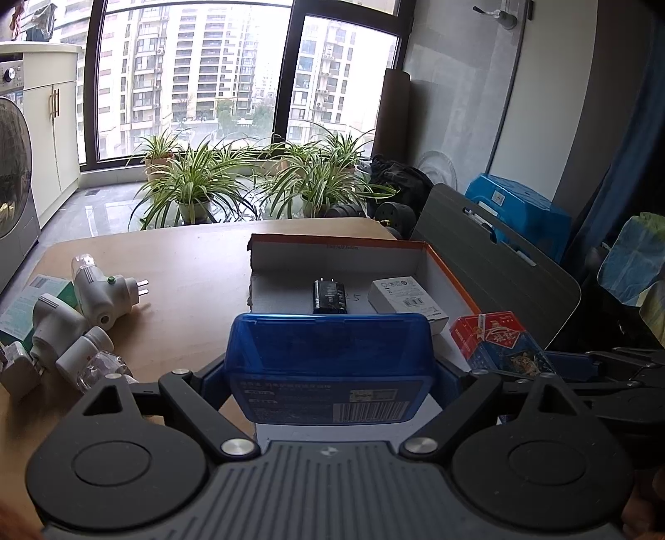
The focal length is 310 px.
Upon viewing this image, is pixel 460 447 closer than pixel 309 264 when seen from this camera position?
Yes

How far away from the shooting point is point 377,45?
1.54 meters

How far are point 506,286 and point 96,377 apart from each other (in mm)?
820

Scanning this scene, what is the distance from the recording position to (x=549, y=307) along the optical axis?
0.59 metres

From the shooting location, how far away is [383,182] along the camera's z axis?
140.0cm

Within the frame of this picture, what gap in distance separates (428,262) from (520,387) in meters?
0.32

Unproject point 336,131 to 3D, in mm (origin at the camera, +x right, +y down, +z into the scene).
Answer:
(31, -991, 1837)

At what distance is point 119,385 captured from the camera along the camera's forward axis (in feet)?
0.25

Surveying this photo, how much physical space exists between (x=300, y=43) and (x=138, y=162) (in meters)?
1.19

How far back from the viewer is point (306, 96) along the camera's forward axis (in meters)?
1.64

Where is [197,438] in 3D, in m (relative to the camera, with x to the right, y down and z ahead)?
(-0.033, 0.038, 0.064)

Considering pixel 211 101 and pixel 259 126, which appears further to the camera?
pixel 259 126

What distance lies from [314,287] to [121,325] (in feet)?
0.70

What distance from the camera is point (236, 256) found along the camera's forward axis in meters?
0.40

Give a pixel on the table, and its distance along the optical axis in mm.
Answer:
(187, 266), 359 mm

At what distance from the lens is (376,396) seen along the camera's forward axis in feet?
0.40

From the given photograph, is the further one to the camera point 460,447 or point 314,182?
point 314,182

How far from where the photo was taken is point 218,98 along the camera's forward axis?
4.887 ft

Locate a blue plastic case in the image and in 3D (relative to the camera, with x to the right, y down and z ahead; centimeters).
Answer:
(328,356), at (-0.1, 2.8, 11.8)
